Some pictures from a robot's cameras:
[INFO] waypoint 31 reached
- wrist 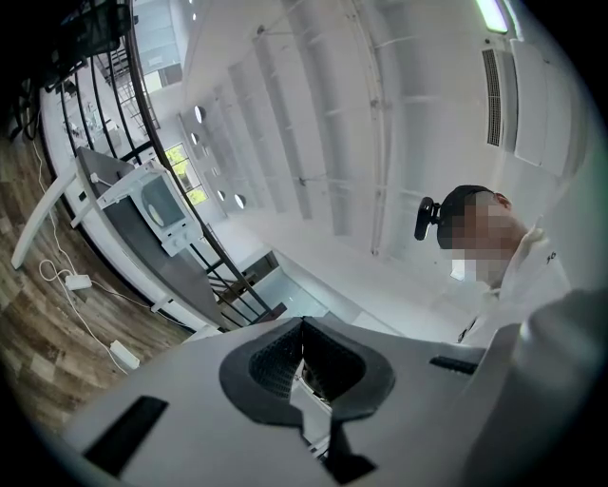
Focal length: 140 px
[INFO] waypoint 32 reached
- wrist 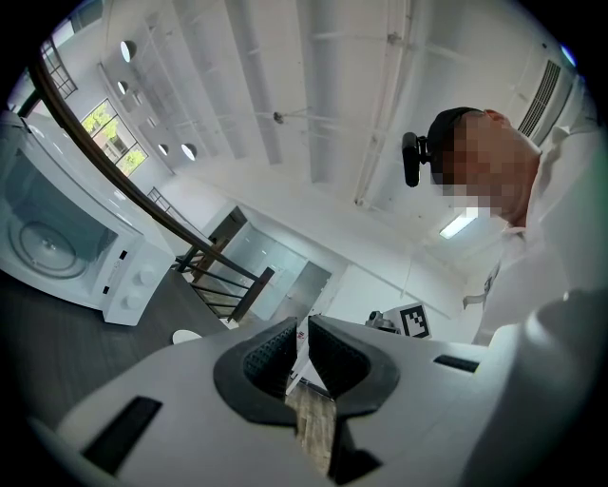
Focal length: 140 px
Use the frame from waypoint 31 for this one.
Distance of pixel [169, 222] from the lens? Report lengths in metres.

Its depth is about 0.73 meters.

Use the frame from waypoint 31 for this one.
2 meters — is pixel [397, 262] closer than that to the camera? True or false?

false

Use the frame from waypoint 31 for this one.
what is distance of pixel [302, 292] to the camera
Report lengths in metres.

Approximately 5.19 meters.

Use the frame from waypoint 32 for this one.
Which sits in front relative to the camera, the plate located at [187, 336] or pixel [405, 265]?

That would be the plate located at [187, 336].

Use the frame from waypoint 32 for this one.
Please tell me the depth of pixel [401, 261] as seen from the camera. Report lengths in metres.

Around 2.52 meters.

